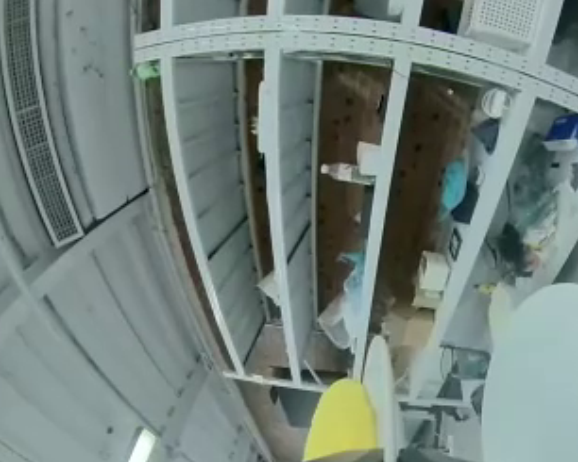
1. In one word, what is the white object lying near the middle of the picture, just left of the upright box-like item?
Bottle
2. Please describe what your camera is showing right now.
A tilted wide-angle view shows a metal shelving unit holding scattered items, with grey panelled walls, a bright light at the lower left and a yellow rounded shape at the bottom.
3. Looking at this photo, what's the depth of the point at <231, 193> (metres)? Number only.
1.75
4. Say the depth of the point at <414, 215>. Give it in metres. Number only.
1.65
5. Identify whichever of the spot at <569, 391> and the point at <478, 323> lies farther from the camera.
point at <478, 323>
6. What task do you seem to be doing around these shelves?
Reaching toward cluttered shelves
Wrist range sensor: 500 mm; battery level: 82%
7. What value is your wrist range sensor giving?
My wrist range sensor reads 500 mm.
